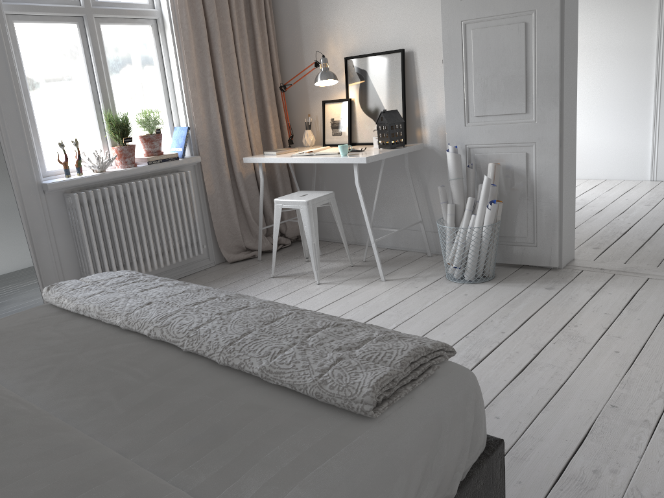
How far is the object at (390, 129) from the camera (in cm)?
371.0
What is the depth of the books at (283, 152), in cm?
413.9
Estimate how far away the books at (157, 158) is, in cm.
386.4
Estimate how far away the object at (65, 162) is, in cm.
341.2
